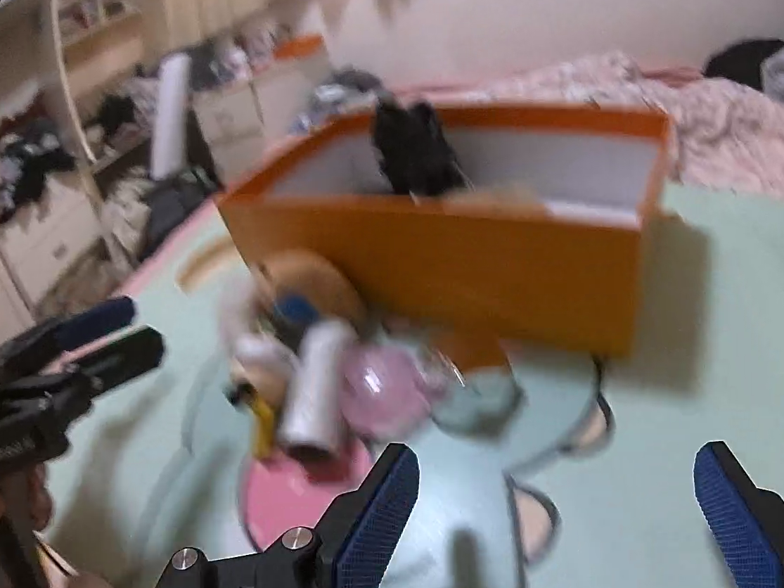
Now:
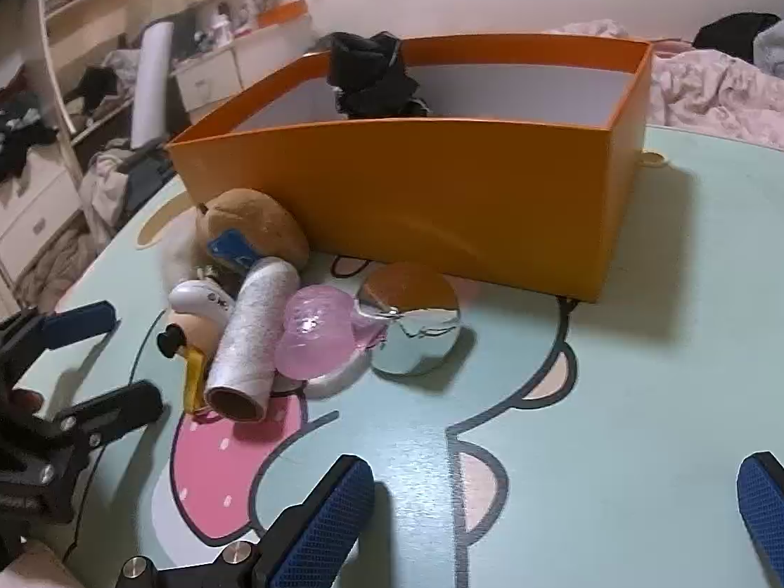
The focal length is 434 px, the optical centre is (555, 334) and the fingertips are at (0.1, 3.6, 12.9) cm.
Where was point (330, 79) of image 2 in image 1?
[373, 145]
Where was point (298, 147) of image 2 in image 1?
[352, 219]
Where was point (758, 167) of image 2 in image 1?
[768, 223]
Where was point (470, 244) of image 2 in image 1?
[514, 311]
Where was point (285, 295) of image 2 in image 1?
[347, 353]
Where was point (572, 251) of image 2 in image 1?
[609, 323]
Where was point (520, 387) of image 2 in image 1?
[564, 436]
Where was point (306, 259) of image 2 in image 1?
[362, 318]
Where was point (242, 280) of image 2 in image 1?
[302, 337]
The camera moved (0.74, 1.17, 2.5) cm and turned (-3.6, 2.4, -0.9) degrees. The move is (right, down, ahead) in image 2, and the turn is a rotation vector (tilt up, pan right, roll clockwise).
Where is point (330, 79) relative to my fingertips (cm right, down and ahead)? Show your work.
In image 1: (373, 145)
Lens distortion: too large to triangulate
Depth ~ 17.5 cm
Right of the camera ~ -11.7 cm
Down from the camera ~ -13.2 cm
Offset = (right, down, depth) - fingertips = (-11.7, -13.2, 17.5) - (0.1, 3.6, 12.9) = (-11.8, -16.8, 4.6) cm
If I closed now, would that point be between the fingertips? no
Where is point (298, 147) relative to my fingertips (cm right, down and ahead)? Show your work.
In image 1: (352, 219)
Lens distortion: too large to triangulate
Depth ~ 13.5 cm
Right of the camera ~ -9.9 cm
Down from the camera ~ -7.2 cm
Offset = (right, down, depth) - fingertips = (-9.9, -7.2, 13.5) - (0.1, 3.6, 12.9) = (-10.0, -10.8, 0.6) cm
If I closed now, would that point be between the fingertips? no
